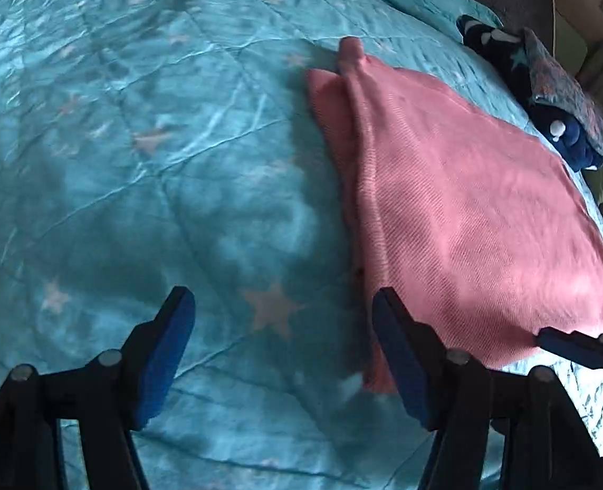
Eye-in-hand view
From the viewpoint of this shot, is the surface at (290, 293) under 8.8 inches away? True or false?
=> true
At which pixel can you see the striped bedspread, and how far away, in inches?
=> This photo doesn't show any striped bedspread.
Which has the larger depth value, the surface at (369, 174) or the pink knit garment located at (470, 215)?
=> the pink knit garment located at (470, 215)
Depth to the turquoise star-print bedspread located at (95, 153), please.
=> ~6.2 inches
